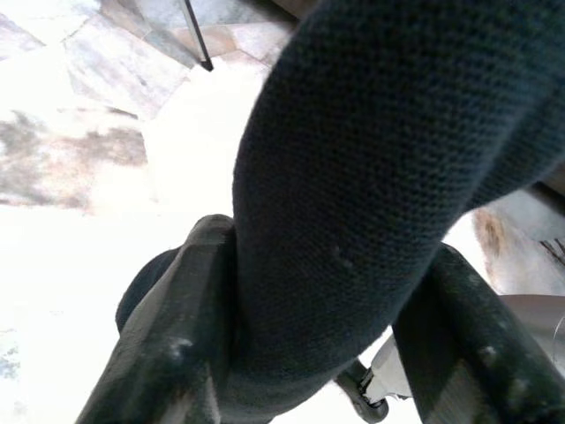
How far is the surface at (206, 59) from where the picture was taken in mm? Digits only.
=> 1036
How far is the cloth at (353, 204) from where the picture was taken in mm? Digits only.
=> 52
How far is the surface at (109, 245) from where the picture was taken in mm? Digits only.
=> 745
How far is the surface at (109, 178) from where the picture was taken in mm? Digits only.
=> 812
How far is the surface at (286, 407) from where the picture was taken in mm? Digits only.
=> 92
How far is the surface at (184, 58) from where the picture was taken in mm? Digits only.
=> 1048
